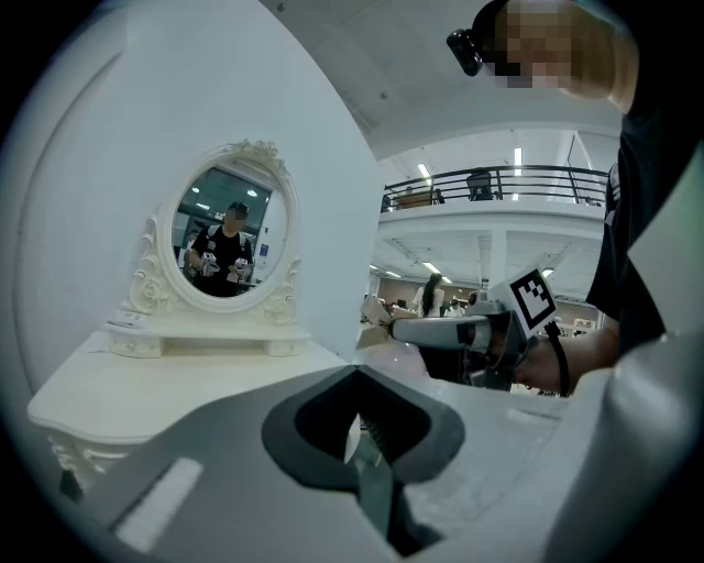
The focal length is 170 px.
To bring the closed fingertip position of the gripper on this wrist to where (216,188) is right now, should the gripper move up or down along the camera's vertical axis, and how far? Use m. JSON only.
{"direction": "up", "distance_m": 0.406}

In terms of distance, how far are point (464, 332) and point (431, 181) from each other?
3.96 meters

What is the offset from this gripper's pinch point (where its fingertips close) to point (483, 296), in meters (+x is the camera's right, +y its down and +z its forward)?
(0.161, -0.036, 0.072)

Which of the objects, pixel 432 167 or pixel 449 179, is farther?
pixel 432 167

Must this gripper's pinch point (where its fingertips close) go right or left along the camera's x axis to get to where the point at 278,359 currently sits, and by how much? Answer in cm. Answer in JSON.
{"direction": "left", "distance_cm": 29.6}

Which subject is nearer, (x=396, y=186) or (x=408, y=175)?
(x=396, y=186)

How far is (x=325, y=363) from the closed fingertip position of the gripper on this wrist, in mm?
624

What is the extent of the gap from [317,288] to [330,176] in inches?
24.43

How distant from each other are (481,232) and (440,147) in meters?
3.08

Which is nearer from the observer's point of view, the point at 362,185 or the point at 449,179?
the point at 362,185

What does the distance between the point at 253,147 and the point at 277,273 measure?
0.53 metres

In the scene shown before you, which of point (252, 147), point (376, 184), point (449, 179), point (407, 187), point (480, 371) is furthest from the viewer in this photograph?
point (407, 187)

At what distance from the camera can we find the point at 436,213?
8.728 feet

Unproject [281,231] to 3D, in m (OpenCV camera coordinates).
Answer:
(-0.321, -0.230, 0.692)

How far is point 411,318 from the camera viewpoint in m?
0.18

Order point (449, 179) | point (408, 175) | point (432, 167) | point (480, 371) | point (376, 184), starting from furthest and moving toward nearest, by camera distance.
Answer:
point (408, 175) > point (432, 167) > point (449, 179) > point (376, 184) > point (480, 371)

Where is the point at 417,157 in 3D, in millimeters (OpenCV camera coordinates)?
(1933, -3753, 4099)

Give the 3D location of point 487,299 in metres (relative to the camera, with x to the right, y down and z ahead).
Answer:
(0.171, 0.022, 0.176)

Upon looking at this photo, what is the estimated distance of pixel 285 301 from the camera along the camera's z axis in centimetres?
71.6

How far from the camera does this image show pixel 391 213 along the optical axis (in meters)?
3.37

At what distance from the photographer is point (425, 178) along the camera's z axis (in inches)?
124.87

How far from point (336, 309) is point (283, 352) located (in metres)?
0.43

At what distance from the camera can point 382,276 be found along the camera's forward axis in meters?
5.16

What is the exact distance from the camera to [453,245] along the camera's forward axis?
3467 millimetres

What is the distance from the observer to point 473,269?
4.36 metres

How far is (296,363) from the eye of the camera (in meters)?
0.59

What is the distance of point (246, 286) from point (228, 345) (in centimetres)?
24.5
